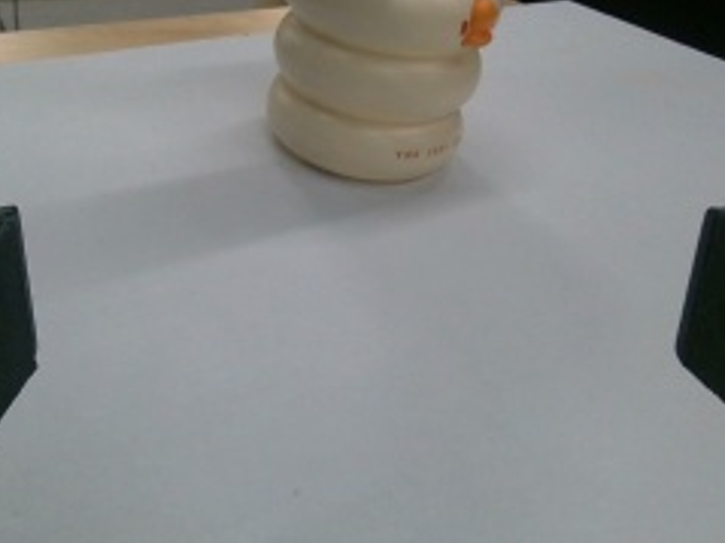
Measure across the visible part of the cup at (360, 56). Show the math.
Actual size ≈ 9.7 cm
Edge pixels: (274, 45), (478, 71)
Size in pixels = √((478 − 274)² + (71 − 45)²) = 206 px
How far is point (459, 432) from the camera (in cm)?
20.8
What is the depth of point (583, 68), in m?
0.504
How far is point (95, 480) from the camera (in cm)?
17.9
